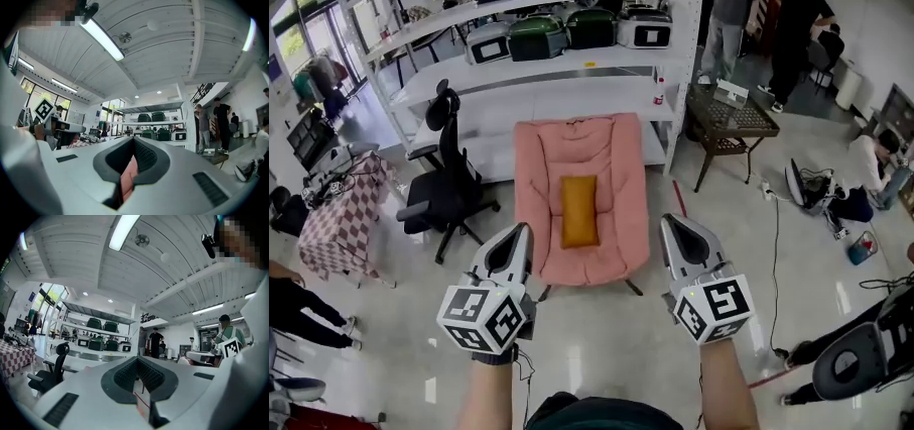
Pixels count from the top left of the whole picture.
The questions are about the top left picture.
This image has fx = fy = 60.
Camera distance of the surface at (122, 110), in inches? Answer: 73.6 in.
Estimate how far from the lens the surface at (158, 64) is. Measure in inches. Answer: 55.0 in.
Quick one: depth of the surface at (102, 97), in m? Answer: 2.982 m.
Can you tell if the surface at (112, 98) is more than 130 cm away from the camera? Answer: Yes.
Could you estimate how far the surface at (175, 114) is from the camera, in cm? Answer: 521.0 cm.
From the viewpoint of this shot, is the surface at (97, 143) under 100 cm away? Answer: No.
